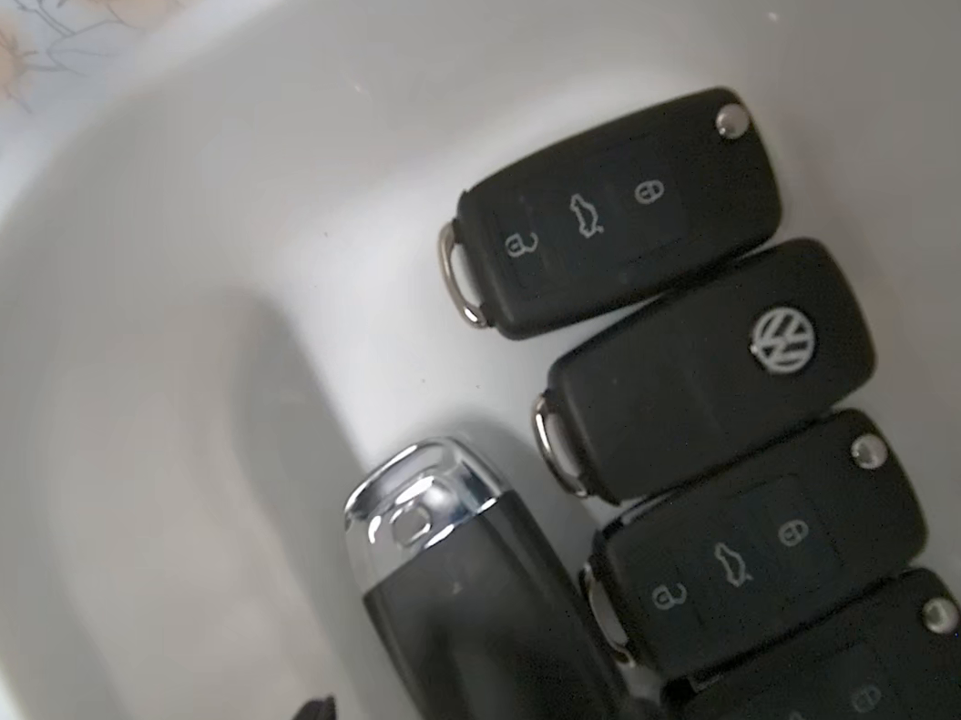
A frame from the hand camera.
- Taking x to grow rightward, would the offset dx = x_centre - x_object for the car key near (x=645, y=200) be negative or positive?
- Negative.
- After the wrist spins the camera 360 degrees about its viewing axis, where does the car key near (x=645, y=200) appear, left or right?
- Right.
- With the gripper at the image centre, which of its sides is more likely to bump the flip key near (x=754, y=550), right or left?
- Right.
